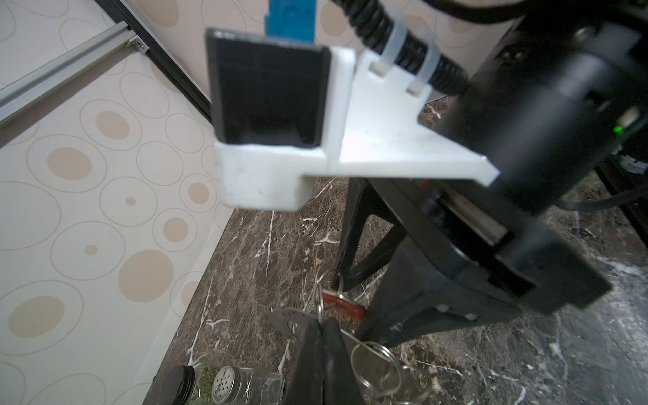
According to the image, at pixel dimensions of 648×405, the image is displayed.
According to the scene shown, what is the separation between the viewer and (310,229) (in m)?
0.453

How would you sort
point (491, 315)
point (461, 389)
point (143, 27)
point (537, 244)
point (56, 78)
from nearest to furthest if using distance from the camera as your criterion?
point (537, 244) → point (491, 315) → point (461, 389) → point (56, 78) → point (143, 27)

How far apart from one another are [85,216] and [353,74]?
60.0 centimetres

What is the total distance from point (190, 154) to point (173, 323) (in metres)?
0.405

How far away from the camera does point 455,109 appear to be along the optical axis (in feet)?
0.314

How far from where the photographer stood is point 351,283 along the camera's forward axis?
158 millimetres

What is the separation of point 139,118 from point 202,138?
154 millimetres

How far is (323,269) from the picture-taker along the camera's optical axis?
14.98 inches

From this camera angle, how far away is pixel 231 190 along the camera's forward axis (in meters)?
0.064

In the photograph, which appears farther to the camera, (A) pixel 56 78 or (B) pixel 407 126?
(A) pixel 56 78

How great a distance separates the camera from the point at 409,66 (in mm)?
71

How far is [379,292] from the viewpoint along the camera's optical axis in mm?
103

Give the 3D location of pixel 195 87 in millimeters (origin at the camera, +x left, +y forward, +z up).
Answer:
(356, 639, 304)

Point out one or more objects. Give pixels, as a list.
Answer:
- keyring (375,345)

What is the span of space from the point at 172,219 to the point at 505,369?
0.660 meters

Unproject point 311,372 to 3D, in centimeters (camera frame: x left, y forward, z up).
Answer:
(0.3, 6.5, -4.6)

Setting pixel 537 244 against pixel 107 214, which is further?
pixel 107 214

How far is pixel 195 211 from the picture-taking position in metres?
0.618
